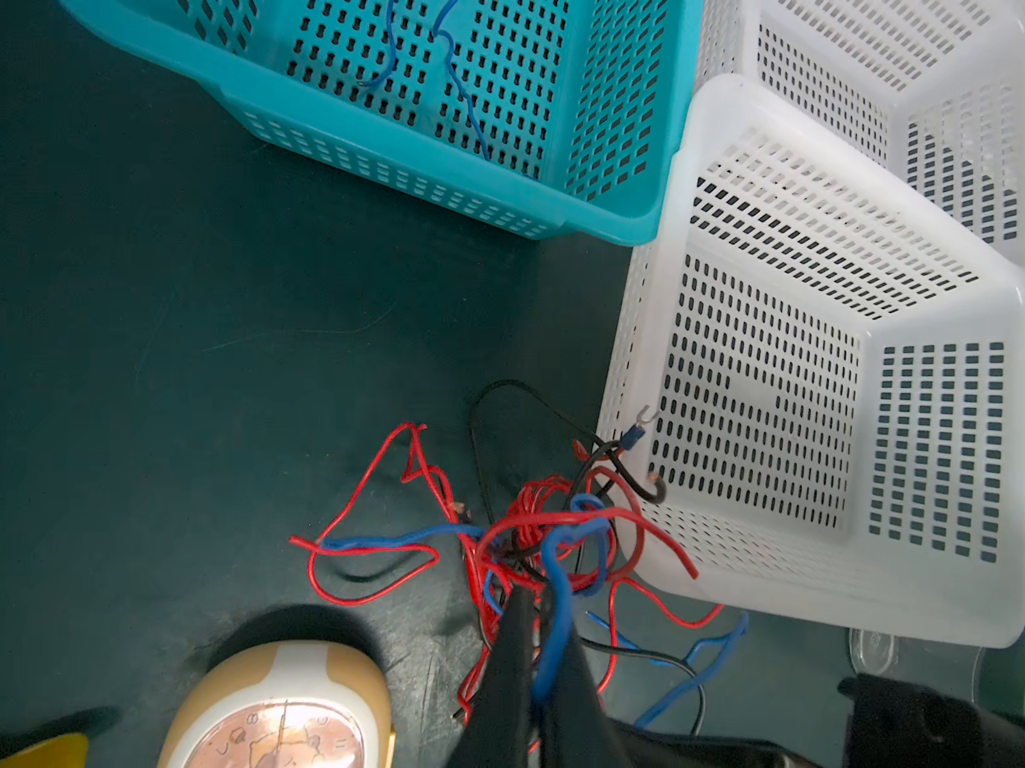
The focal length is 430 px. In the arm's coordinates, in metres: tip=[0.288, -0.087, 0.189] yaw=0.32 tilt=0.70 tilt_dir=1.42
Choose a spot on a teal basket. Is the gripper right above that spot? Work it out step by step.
Teal basket: pixel (576, 73)
Where the gripper would land: (418, 504)
Error right in the image ≈ 0.104 m
Error up in the image ≈ 0.293 m
Image right, in the arm's axes = (cos(yaw), sin(yaw)) = (cos(0.32), sin(0.32)) = (0.949, 0.315)
Image up, in the arm's axes = (-sin(yaw), cos(yaw)) = (-0.315, 0.949)
Move = error right × image right + error up × image up = 0.104 × (0.949, 0.315) + 0.293 × (-0.315, 0.949) = (0.006, 0.311) m
Goal = tip + move = (0.288, -0.087) + (0.006, 0.311) = (0.294, 0.224) m
Length of the move = √(0.006² + 0.311²) = 0.311 m
Lined up (within 0.02 m)? 0.311 ≥ 0.02, so no
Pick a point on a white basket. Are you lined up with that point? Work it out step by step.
White basket: pixel (828, 326)
Where the gripper would land: (418, 504)
Error right in the image ≈ 0.365 m
Error up in the image ≈ 0.131 m
Image right, in the arm's axes = (cos(yaw), sin(yaw)) = (cos(0.32), sin(0.32)) = (0.949, 0.315)
Image up, in the arm's axes = (-sin(yaw), cos(yaw)) = (-0.315, 0.949)
Move = error right × image right + error up × image up = 0.365 × (0.949, 0.315) + 0.131 × (-0.315, 0.949) = (0.305, 0.239) m
Goal = tip + move = (0.288, -0.087) + (0.305, 0.239) = (0.593, 0.152) m
Length of the move = √(0.305² + 0.239²) = 0.387 m
Lined up (within 0.02 m)? 0.387 ≥ 0.02, so no
